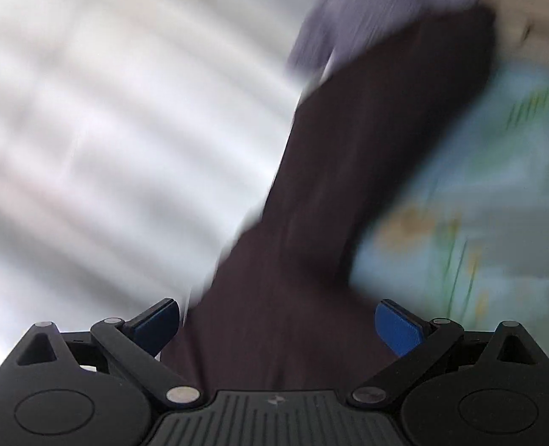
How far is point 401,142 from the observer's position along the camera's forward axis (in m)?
0.27

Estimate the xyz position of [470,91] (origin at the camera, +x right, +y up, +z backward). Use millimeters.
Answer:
(185, 125, -238)

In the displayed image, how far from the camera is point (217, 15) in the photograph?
46.4 centimetres

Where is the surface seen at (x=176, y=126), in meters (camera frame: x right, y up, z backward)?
(-0.176, 0.176, -0.535)

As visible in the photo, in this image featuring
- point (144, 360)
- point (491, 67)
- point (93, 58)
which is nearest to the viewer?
point (144, 360)

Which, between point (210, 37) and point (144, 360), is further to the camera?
point (210, 37)

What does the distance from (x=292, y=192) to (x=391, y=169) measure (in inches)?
5.81

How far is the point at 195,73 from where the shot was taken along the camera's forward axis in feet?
1.64

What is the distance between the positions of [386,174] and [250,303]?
246mm

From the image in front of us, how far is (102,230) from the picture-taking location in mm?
559

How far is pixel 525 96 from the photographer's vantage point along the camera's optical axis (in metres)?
0.20

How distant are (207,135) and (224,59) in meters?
0.14

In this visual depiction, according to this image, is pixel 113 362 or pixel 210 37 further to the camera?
pixel 210 37

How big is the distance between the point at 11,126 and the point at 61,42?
0.576 ft

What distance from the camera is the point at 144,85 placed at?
1.576 feet

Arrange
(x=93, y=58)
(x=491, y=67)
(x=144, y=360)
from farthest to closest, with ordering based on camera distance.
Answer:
(x=93, y=58) → (x=491, y=67) → (x=144, y=360)

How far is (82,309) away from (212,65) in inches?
22.66

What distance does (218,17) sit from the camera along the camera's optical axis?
467 millimetres

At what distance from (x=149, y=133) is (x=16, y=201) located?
30.0 cm

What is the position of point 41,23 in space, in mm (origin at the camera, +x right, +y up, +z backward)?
(-407, 352, -355)

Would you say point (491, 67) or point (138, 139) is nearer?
point (491, 67)

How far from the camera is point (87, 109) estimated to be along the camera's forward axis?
18.10 inches

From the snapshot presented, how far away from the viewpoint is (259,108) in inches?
22.49
